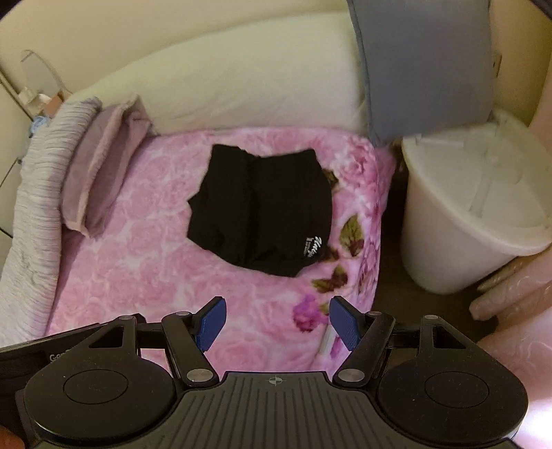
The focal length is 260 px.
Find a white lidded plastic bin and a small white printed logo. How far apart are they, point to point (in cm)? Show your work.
White lidded plastic bin: pixel (476, 214), depth ≈ 39.6 cm
Small white printed logo: pixel (313, 247), depth ≈ 45.7 cm
Gap across the image ≈ 33.7 cm
Depth gap = 45.7 - 39.6 = 6.1 cm
Straight-line distance = √(gap across the image² + depth gap²) = √(33.7² + 6.1²) = 34.2 cm
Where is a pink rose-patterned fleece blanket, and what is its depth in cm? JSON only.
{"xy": [155, 276], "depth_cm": 56.4}
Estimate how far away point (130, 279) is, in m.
0.588
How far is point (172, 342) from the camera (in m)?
0.073
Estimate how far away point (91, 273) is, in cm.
64.9
